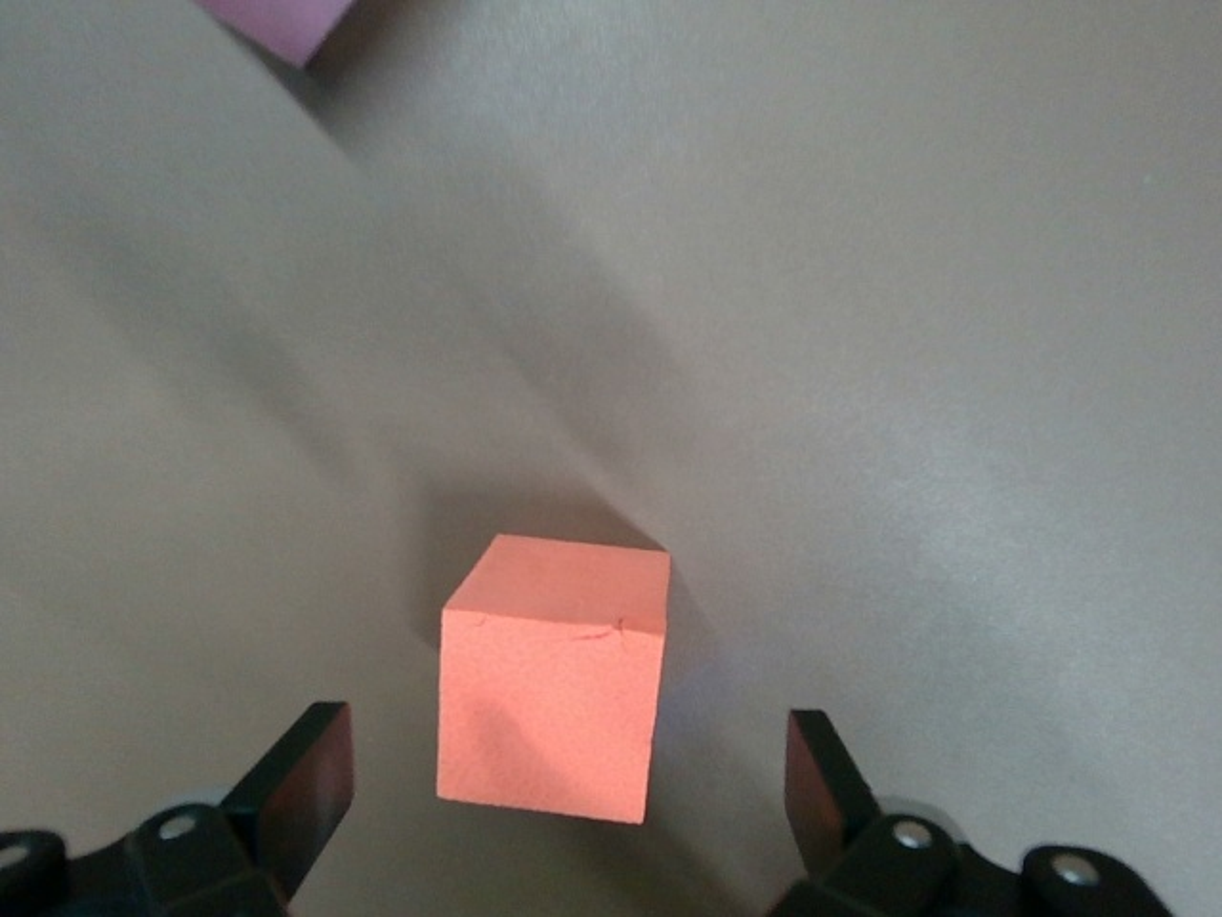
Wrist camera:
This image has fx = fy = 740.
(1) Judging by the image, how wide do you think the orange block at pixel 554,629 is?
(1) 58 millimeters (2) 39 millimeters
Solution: 1
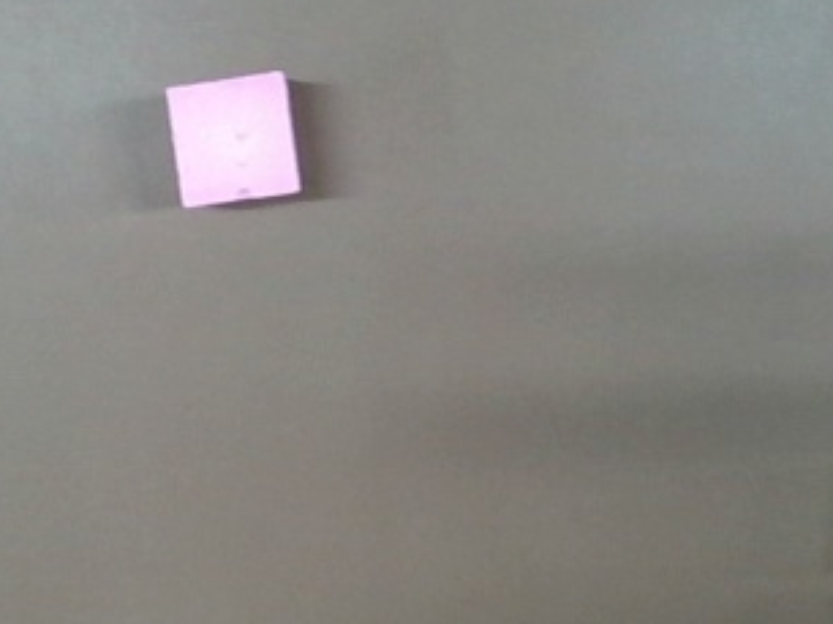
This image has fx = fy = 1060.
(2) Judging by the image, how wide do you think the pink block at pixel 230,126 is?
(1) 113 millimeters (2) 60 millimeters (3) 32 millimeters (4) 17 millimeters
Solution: 2
